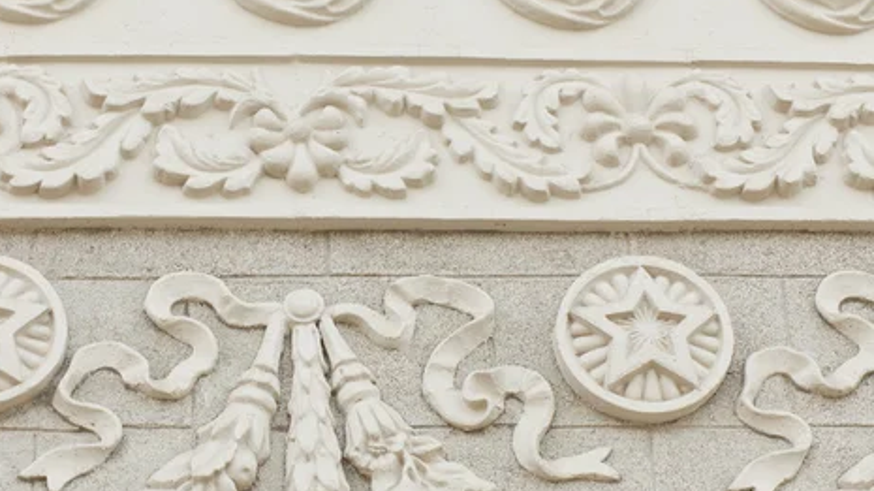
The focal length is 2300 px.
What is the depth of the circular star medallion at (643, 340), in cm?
373.2
